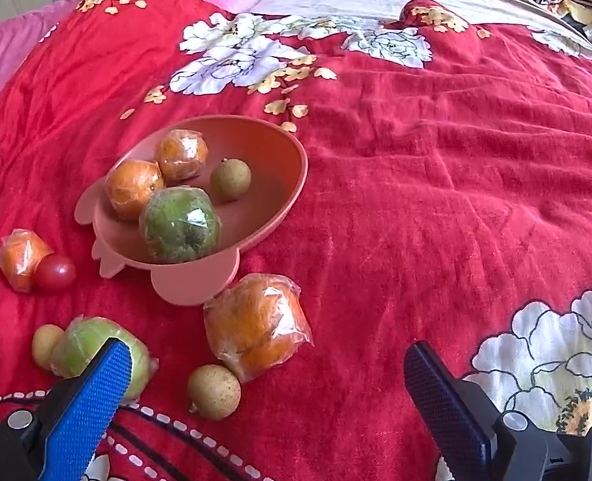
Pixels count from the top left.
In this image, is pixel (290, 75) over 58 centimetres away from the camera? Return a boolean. False
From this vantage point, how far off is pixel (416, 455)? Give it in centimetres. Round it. 12
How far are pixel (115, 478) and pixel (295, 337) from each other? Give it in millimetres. 105
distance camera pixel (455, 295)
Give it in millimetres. 151
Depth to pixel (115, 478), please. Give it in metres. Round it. 0.12
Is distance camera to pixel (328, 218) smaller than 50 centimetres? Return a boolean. True
